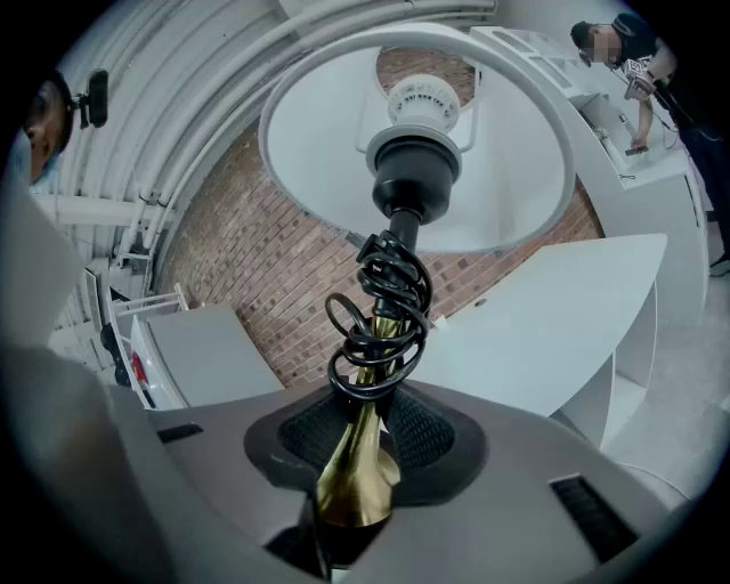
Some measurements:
- camera to the surface at (334,232) distance pls
Reply in plain English.
- Looks like 80.2 centimeters.
- What's the straight distance from the surface at (314,445) over to the surface at (456,348)? Reply in plain English.
- My estimate is 58.2 centimeters.
- Can you tell how far the surface at (243,251) is from the camera? Reply in plain English.
- 91.6 centimeters, roughly.
- Give me the range from the camera to the surface at (314,445). Reply in plain English.
- I'd say 6.2 centimeters.
- distance from camera to the surface at (463,334)? Reply in plain English.
- Maybe 56.7 centimeters.
- Camera distance of the surface at (456,348)? Reply in plain English.
- Approximately 52.9 centimeters.
- What's the camera depth reading for the surface at (343,430)? Reply in plain English.
- It's roughly 8.9 centimeters from the lens.
